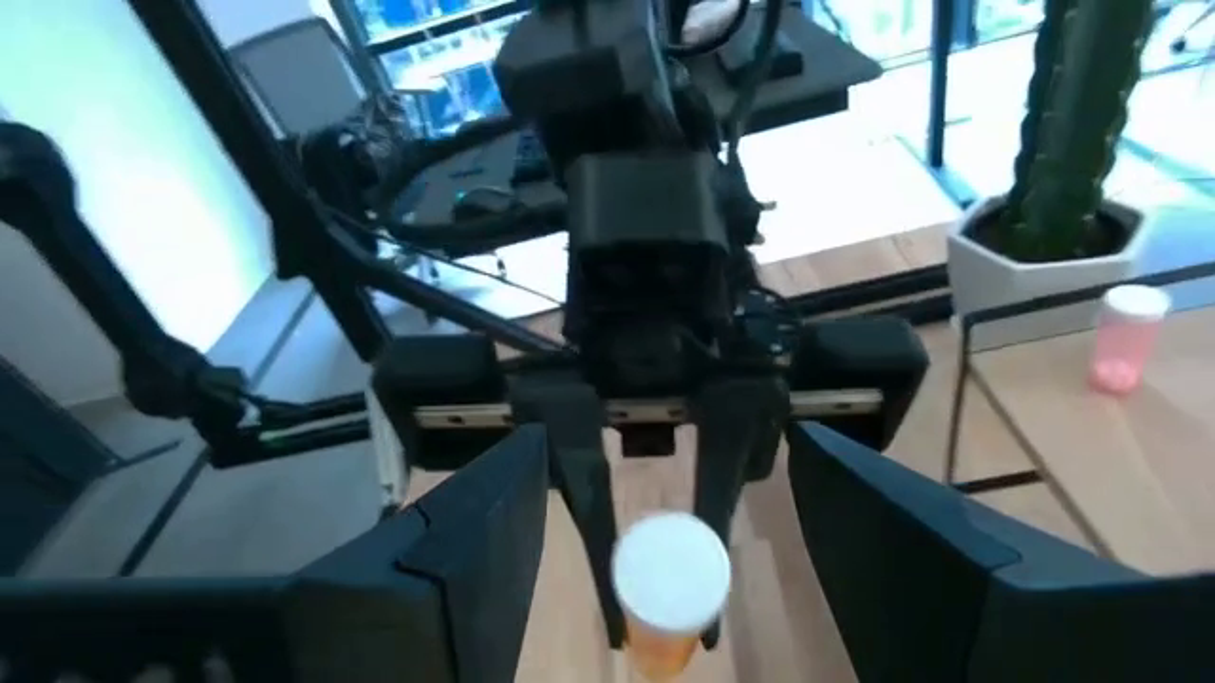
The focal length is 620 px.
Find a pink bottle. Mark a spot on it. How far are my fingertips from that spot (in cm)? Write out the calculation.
Where the fingertips would meet: pixel (679, 446), depth ≈ 10.9 cm
Pink bottle: pixel (1130, 340), depth ≈ 33.3 cm
Ahead = object depth - fingertip depth = 33.3 - 10.9 = 22.4 cm
Right of the fingertips ≈ 26.9 cm
Down from the fingertips ≈ -1.9 cm
Total distance = √(ahead² + right² + down²) = √(22.4² + 26.9² + (-1.9)²) = 35.1 cm
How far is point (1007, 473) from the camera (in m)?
0.491
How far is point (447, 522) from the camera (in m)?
0.068
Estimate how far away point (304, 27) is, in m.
2.345
